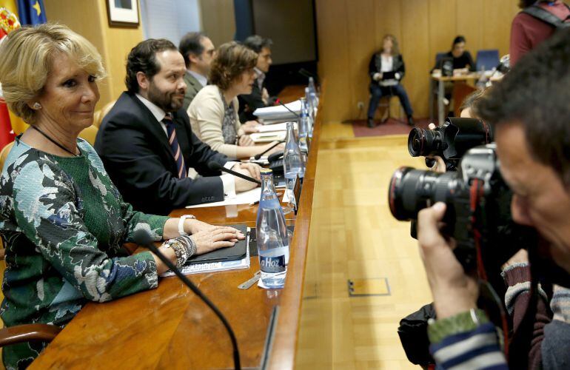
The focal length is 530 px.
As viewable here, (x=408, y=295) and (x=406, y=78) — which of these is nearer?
(x=408, y=295)

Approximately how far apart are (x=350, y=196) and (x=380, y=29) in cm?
416

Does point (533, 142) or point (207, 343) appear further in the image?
point (207, 343)

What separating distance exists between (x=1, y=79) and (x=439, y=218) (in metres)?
1.22

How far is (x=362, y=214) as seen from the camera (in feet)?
12.8

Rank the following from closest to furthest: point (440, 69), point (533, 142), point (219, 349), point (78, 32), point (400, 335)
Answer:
point (533, 142) → point (219, 349) → point (400, 335) → point (78, 32) → point (440, 69)

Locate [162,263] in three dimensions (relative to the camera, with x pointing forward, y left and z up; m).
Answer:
(1.36, 0.31, -0.20)

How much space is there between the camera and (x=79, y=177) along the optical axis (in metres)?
1.47

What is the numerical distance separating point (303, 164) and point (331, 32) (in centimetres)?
586

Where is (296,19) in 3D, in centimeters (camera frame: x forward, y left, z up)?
(732, -16, 229)

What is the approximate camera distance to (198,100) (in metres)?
3.34

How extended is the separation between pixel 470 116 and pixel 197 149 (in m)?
1.49

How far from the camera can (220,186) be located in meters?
2.04

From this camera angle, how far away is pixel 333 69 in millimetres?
7891

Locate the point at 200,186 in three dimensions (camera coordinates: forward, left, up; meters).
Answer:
(2.03, 0.32, -0.01)

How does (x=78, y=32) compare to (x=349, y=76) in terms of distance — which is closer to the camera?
(x=78, y=32)

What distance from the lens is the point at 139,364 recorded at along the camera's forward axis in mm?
1003

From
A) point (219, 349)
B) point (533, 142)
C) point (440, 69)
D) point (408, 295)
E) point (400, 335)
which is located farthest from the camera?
point (440, 69)

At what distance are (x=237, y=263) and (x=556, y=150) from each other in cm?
95

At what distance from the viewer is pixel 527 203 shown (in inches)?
26.9

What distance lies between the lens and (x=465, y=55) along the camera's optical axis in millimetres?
7113

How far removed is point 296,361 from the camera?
91cm

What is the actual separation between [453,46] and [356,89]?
1.49 m
